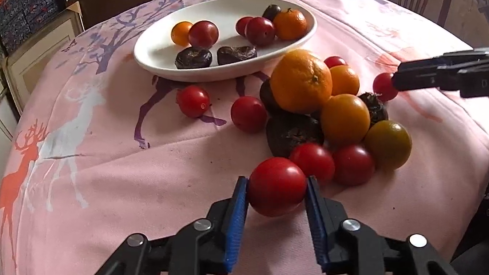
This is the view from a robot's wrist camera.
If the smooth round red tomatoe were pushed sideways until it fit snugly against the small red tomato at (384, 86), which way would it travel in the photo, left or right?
Right
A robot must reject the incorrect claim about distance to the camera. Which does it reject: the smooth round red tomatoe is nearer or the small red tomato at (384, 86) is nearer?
The small red tomato is nearer
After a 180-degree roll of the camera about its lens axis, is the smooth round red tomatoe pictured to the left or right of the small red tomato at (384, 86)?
Right
